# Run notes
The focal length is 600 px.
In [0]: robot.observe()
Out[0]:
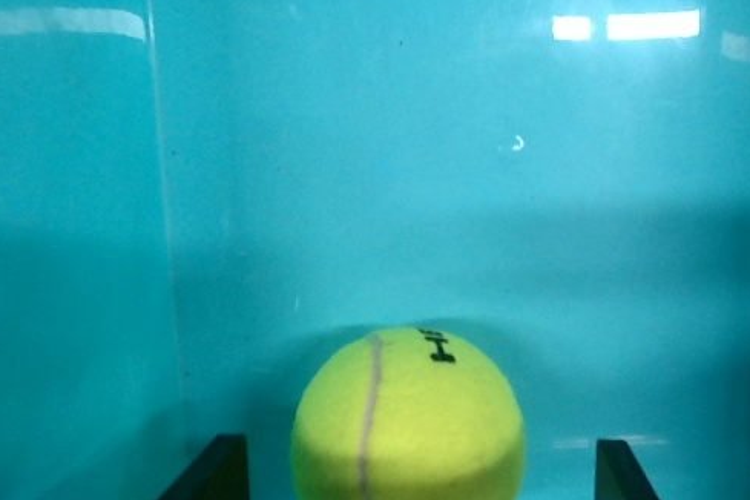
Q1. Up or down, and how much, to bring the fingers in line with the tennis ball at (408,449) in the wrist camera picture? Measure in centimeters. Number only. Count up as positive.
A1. 1.0

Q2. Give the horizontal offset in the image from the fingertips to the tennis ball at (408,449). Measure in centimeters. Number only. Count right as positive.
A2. -0.3

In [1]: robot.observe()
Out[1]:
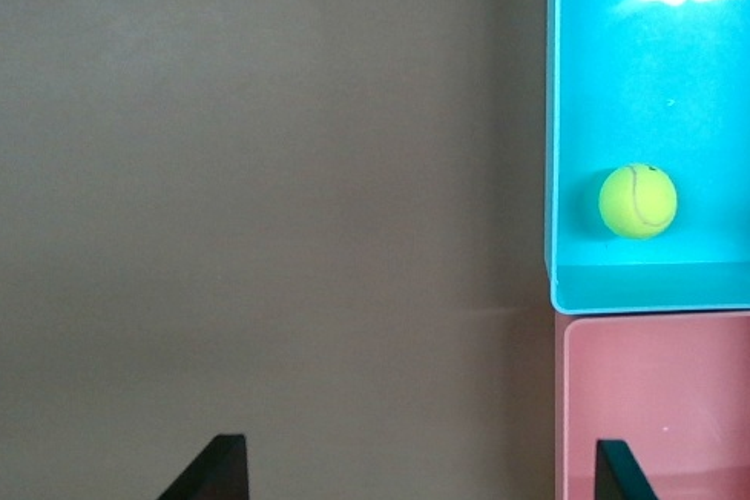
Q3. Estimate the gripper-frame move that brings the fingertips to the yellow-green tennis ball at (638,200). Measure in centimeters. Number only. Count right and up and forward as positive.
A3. 15.8, 5.1, 33.5

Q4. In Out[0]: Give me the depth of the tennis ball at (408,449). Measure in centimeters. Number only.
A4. 14.3

